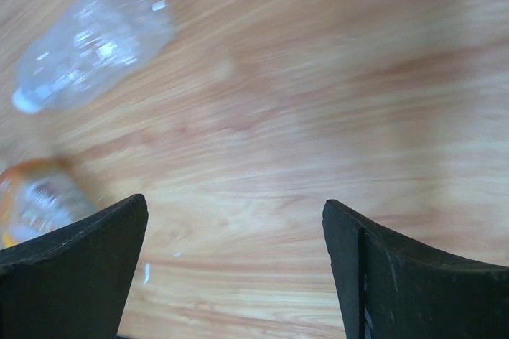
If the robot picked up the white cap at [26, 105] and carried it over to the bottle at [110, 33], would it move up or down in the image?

Up

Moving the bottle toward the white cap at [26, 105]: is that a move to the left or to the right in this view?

Left

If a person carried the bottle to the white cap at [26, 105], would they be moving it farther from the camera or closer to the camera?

Farther

